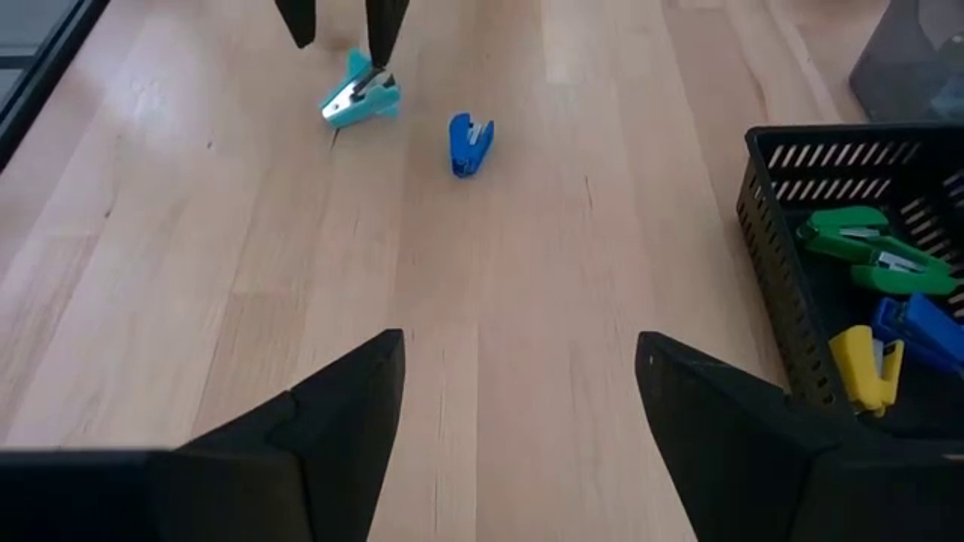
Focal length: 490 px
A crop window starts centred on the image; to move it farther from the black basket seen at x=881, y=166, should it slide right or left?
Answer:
Left
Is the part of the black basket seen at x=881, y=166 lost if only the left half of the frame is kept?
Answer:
Yes
